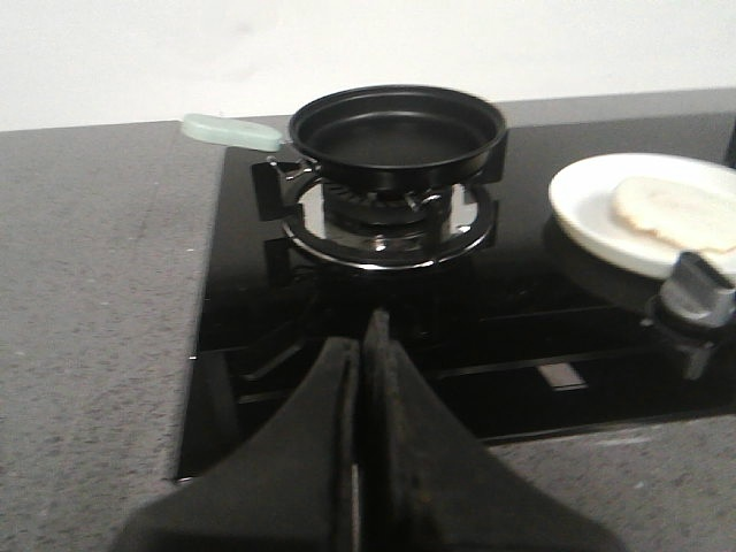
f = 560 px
The distance separating point x=561, y=185 and the pale green handle near x=230, y=131 is roughly 0.28 m.
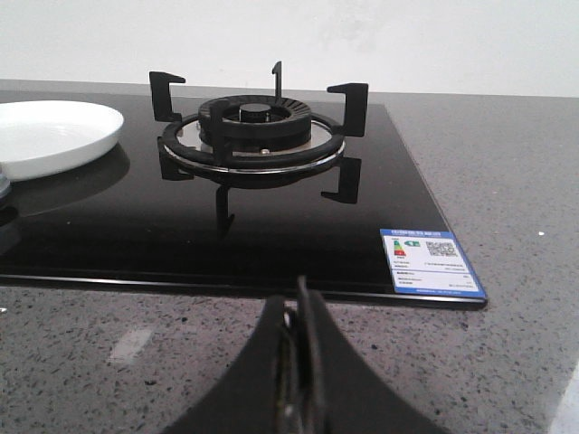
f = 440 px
The distance separating point x=252, y=17 and the label sticker near x=430, y=262 is roughly 0.52 m.
